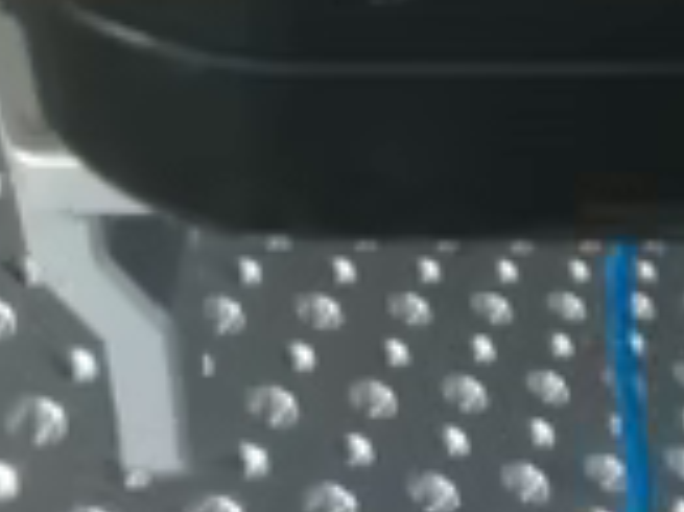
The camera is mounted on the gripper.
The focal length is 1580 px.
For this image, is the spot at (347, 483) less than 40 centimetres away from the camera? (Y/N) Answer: Y
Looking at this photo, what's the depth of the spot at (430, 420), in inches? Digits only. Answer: 10.0
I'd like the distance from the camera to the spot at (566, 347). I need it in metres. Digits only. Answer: 0.291
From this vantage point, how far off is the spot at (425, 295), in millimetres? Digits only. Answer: 282
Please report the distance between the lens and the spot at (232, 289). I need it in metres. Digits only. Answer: 0.258
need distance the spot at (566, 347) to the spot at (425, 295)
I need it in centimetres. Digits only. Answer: 3.0
